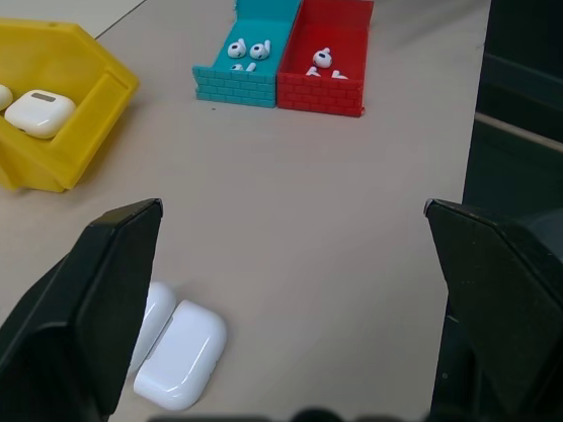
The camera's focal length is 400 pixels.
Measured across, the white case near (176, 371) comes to 31 mm.
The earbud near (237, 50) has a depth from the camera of 374 mm.
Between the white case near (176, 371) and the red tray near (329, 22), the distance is 362 mm.
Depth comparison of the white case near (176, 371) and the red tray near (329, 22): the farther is the red tray.
